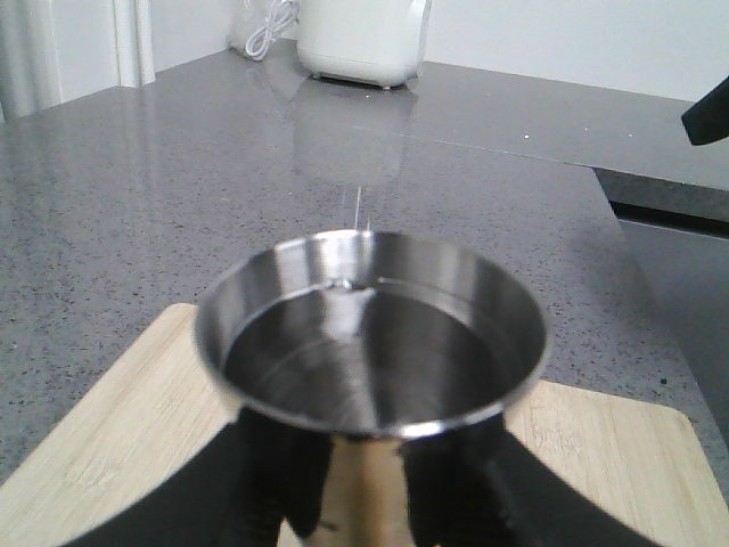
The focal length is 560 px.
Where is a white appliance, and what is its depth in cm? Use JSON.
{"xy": [358, 40], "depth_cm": 88.7}
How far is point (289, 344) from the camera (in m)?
0.117
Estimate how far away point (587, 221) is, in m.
0.541
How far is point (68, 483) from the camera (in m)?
0.209
